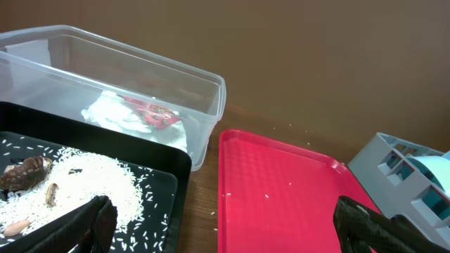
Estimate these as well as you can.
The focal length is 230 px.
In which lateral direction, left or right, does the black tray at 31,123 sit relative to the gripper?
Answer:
left
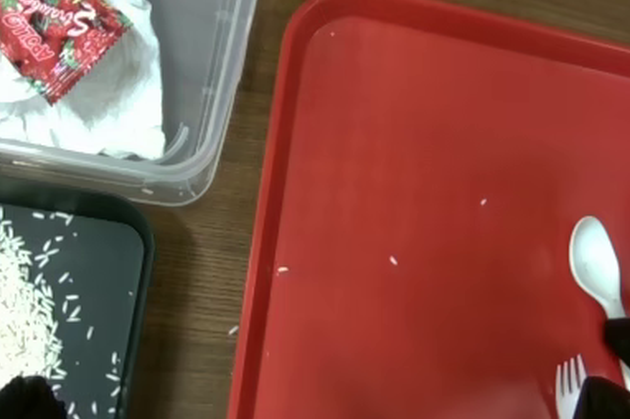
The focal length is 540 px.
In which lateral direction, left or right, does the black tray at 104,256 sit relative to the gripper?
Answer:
left
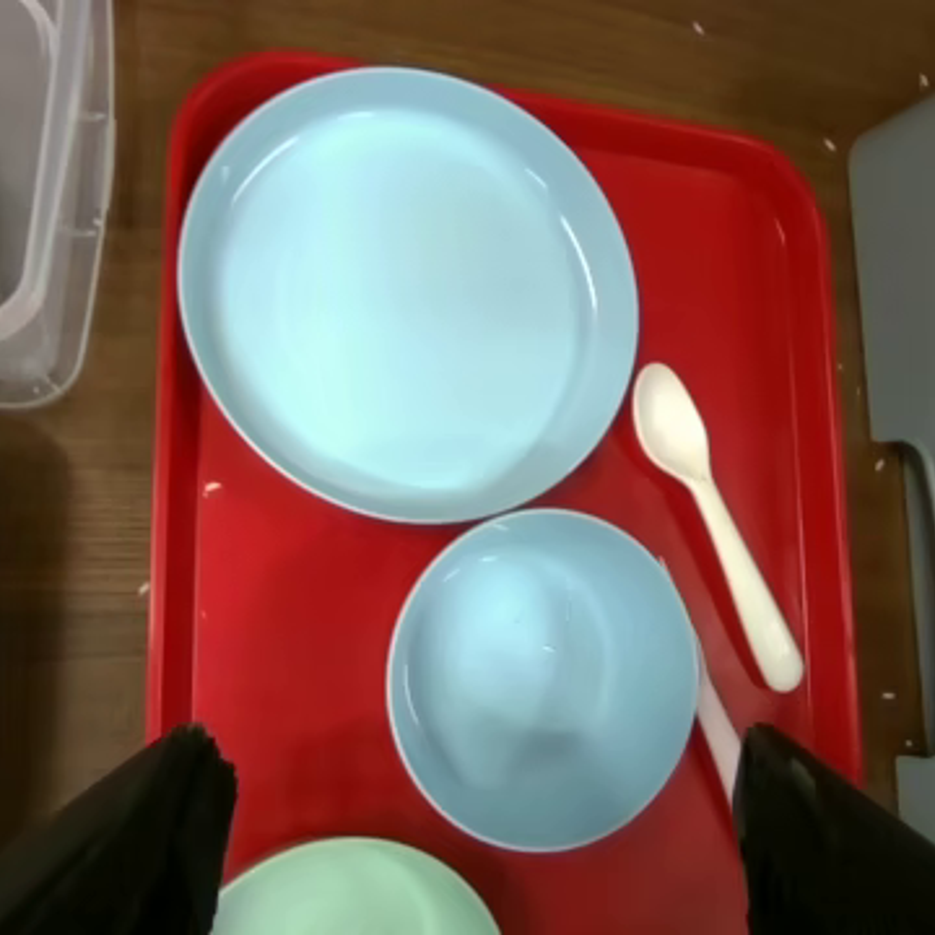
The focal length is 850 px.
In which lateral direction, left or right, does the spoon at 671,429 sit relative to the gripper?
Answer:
right
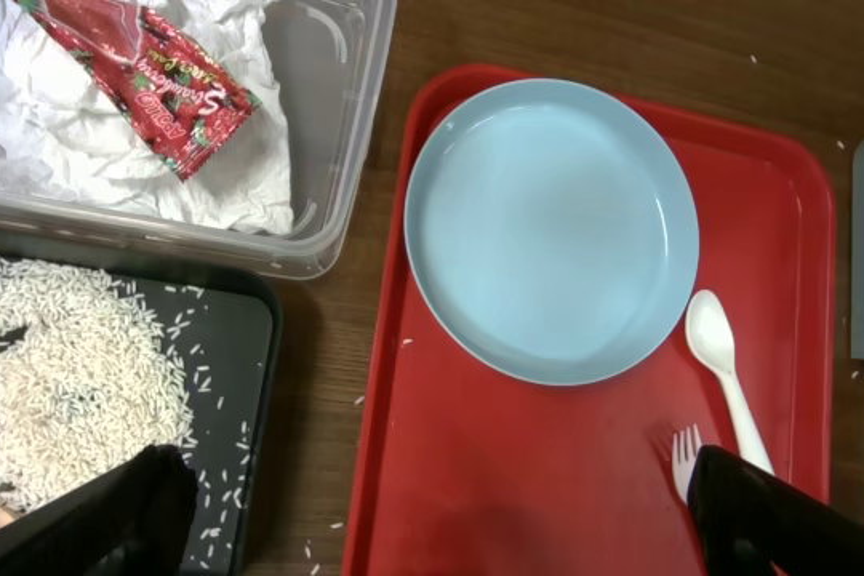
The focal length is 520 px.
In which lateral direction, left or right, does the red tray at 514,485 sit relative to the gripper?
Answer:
right
